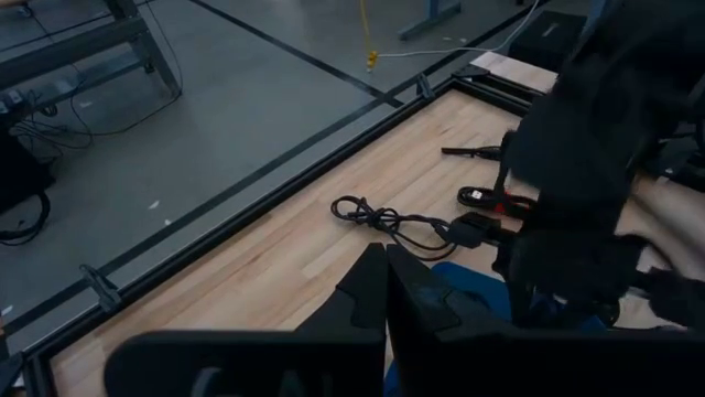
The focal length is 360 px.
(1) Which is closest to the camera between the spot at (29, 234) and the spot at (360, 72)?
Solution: The spot at (29, 234)
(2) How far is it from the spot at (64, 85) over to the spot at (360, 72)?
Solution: About 6.4 feet
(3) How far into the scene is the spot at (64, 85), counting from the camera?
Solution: About 7.5 feet
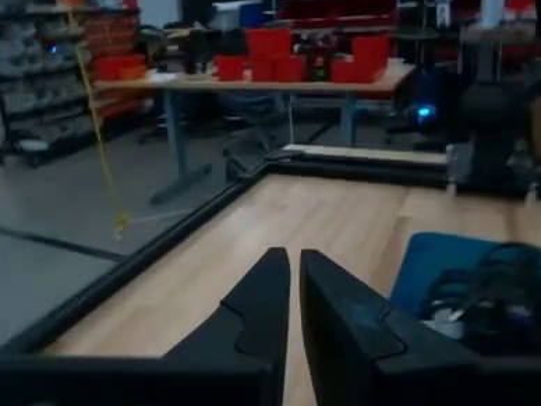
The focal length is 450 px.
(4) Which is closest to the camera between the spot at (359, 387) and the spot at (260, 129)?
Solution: The spot at (359, 387)
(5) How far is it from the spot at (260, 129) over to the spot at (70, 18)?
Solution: About 5.7 feet
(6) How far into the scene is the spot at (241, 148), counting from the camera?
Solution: About 12.4 feet
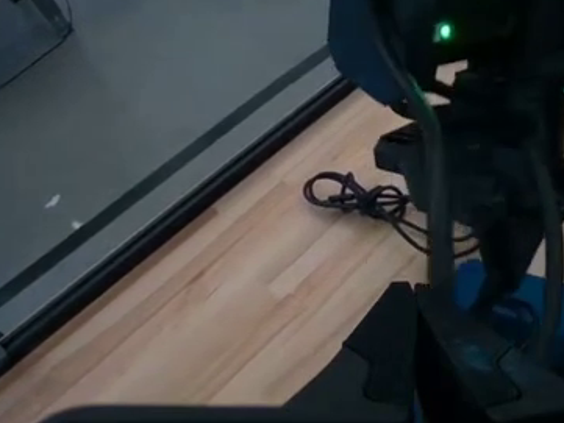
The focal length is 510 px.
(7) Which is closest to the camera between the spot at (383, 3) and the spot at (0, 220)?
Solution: The spot at (383, 3)
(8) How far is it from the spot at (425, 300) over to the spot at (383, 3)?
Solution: About 0.5 feet
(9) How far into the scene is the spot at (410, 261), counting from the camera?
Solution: About 1.6 feet
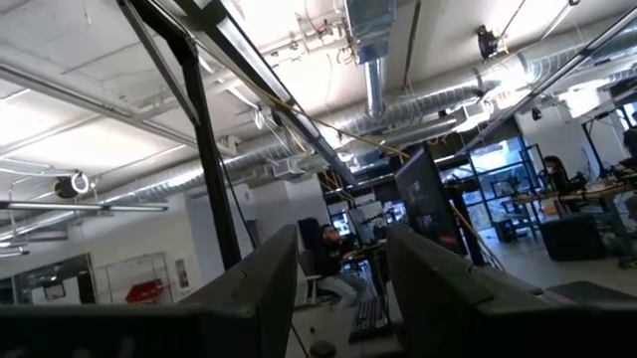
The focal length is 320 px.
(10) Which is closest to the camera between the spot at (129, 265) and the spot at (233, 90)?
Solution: The spot at (233, 90)
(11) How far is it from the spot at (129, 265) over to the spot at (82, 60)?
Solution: About 12.6 feet
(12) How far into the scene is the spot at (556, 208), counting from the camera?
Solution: About 16.6 feet
